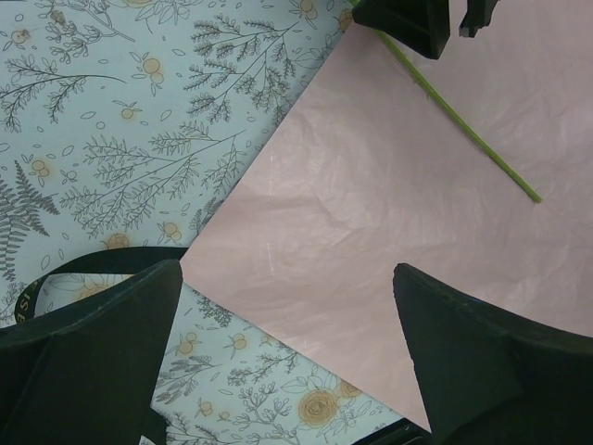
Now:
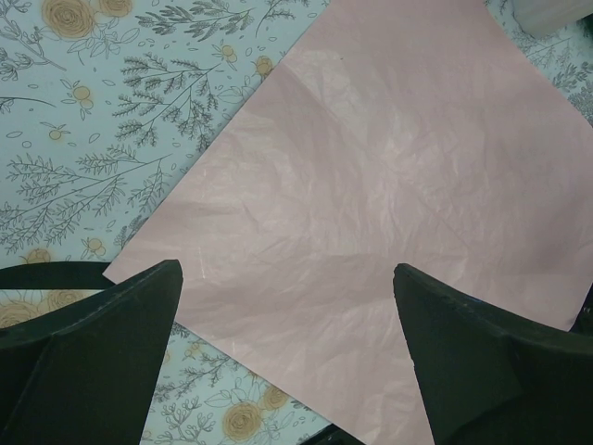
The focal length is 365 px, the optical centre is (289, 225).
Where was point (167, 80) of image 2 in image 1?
[240, 45]
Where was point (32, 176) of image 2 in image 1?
[108, 159]
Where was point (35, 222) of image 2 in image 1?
[113, 207]
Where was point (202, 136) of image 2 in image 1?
[278, 108]
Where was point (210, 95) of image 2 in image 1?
[287, 61]
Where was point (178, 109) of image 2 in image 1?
[252, 79]
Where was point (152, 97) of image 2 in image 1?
[224, 66]
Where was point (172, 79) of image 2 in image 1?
[246, 43]
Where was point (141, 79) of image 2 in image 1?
[212, 46]
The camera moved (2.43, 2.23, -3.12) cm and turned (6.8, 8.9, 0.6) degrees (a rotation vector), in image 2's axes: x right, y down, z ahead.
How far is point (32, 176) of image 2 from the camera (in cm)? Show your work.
Same point in image 1: (108, 159)
Lens distortion: small
Corrected for the turn = (108, 159) rotated by (-6.8, -8.9, -0.6) degrees = (34, 201)
Parallax in y = 201 − 176 = 25 px
Pixels from centre = 201 − 225 = -24 px
Depth = (focal length × move down − pixels from centre × move ahead) ÷ parallax = (365 × 2.23 − (-24) × (-3.12)) ÷ 25 = (813.95 − 74.88) ÷ 25 = 739.07 ÷ 25 = 29.6 cm
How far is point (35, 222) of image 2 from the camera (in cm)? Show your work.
Same point in image 1: (113, 207)
Lens distortion: small
Corrected for the turn = (113, 207) rotated by (-6.8, -8.9, -0.6) degrees = (36, 253)
Parallax in y = 253 − 222 = 31 px
Pixels from centre = 253 − 225 = 28 px
Depth = (focal length × move down − pixels from centre × move ahead) ÷ parallax = (365 × 2.23 − 28 × (-3.12)) ÷ 31 = (813.95 − (-87.36)) ÷ 31 = 901.31 ÷ 31 = 29.1 cm
